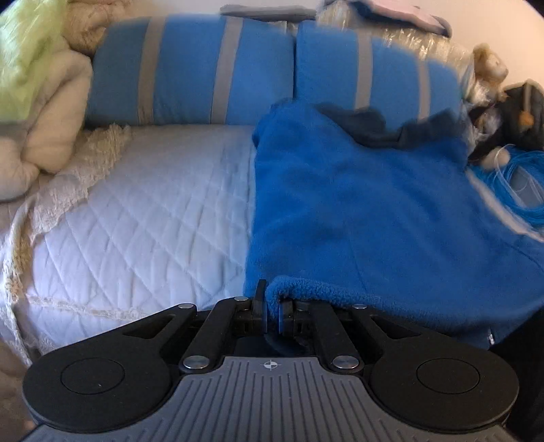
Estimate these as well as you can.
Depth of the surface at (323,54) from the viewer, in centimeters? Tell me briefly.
The camera sees the surface at (323,54) at a depth of 65.3 centimeters.
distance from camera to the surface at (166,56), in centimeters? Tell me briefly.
The estimated depth of the surface at (166,56) from the camera is 57.6 centimeters.
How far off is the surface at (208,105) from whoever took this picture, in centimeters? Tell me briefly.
Relative to the camera, the surface at (208,105) sits at a depth of 64.2 centimeters.
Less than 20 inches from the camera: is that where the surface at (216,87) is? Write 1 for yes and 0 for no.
0
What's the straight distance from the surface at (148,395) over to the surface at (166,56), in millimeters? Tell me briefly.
Taking depth into account, the surface at (148,395) and the surface at (166,56) are 813 millimeters apart.
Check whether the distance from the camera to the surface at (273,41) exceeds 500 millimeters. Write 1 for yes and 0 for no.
1
